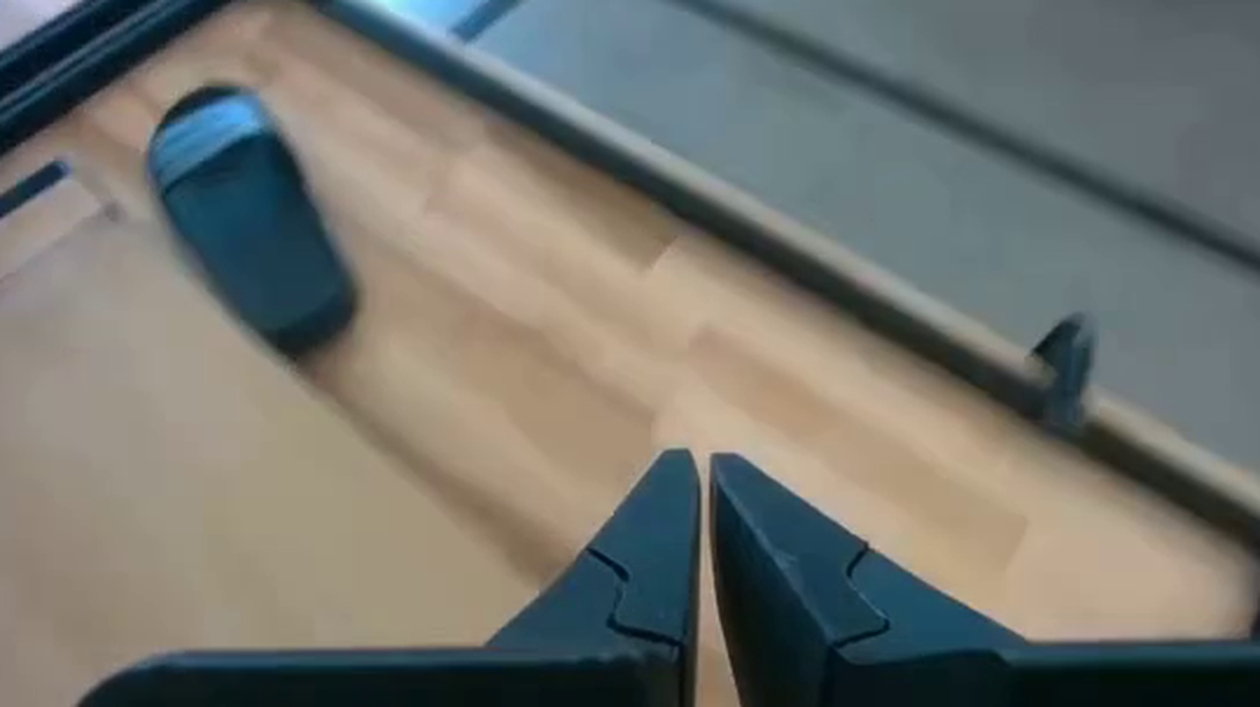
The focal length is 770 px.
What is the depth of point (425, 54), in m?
0.625
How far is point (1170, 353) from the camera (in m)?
1.513
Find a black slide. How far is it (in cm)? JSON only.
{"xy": [222, 169], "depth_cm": 49.7}
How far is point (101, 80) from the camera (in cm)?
61.6
